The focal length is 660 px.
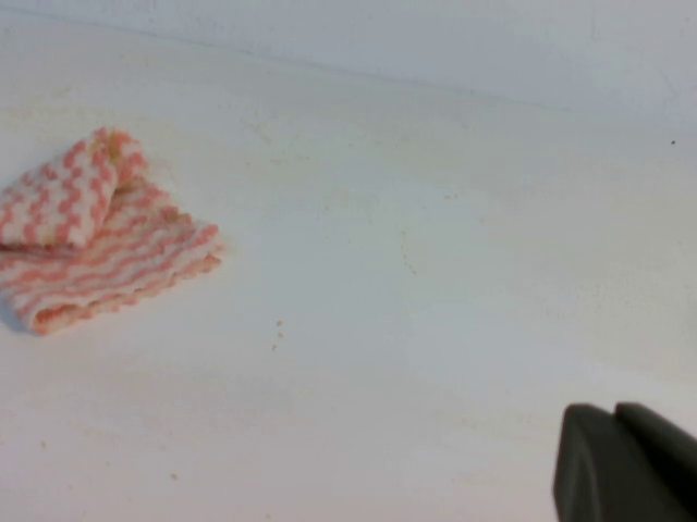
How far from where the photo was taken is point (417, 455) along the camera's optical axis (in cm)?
27.0

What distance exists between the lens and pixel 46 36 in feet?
1.61

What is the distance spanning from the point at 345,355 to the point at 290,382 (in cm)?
3.1

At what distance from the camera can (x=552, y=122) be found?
510 millimetres

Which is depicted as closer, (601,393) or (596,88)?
(601,393)

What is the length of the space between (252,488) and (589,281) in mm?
225

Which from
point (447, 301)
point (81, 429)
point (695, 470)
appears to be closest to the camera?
point (695, 470)

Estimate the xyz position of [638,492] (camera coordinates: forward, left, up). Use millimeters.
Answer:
(83, -37, -28)

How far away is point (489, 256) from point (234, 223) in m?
0.14

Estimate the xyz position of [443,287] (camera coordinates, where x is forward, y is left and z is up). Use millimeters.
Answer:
(349, -55, -10)

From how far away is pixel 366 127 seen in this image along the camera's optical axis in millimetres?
464

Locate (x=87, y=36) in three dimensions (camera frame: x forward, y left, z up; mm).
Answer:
(502, 191, 176)

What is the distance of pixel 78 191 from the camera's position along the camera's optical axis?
33.8cm

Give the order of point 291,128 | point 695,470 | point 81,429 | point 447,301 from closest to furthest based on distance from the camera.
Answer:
point 695,470 → point 81,429 → point 447,301 → point 291,128

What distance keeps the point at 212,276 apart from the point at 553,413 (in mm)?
174

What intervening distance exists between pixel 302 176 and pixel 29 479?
232mm

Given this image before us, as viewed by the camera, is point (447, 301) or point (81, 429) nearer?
point (81, 429)

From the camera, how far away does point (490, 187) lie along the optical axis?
1.411ft

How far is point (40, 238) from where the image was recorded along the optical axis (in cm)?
32.0

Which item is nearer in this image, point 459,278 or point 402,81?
point 459,278

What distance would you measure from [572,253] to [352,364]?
166 mm

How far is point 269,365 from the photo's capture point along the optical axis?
29.4cm

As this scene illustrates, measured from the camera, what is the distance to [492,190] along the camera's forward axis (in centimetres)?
42.7
